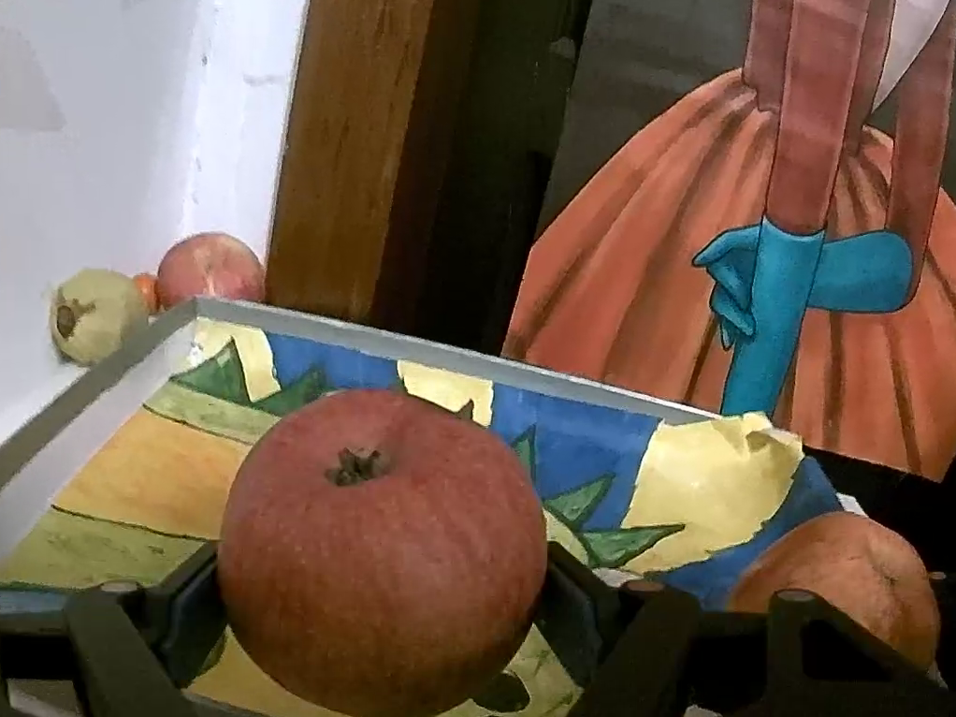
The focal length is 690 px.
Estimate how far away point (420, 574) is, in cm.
10.7
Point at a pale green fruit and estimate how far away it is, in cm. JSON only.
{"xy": [96, 308], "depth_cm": 34.0}
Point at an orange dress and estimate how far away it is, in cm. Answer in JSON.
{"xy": [777, 139], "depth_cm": 55.3}
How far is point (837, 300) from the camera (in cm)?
60.0
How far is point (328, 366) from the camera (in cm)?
38.4
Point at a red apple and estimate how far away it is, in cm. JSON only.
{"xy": [383, 536], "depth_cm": 10.9}
